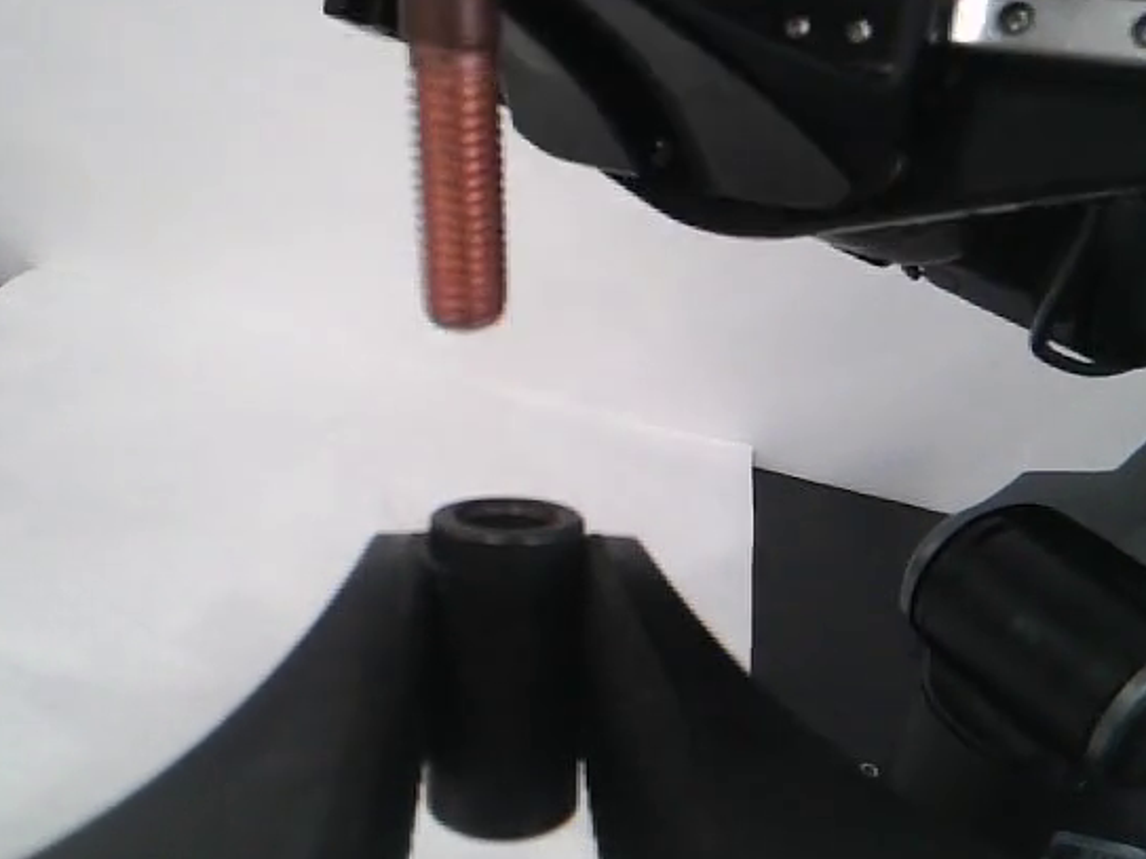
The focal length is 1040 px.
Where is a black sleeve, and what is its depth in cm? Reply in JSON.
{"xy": [501, 686], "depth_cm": 10.3}
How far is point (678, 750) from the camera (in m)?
0.075
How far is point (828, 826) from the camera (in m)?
0.065
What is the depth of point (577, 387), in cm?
72.5
